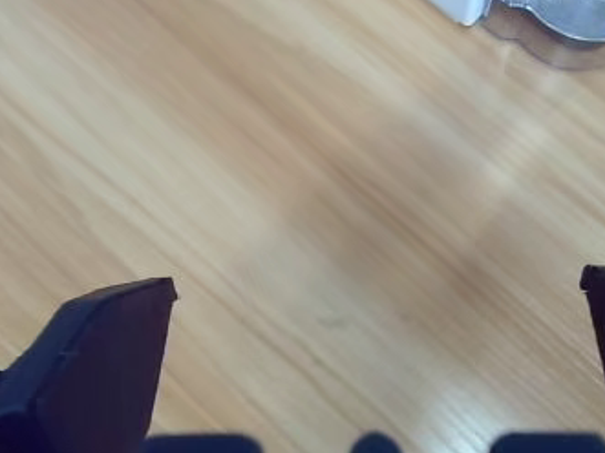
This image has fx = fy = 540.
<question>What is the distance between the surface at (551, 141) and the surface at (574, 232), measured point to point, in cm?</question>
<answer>4.6</answer>
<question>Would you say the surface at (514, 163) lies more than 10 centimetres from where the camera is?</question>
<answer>Yes</answer>
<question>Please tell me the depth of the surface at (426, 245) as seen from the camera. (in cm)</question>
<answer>25.6</answer>
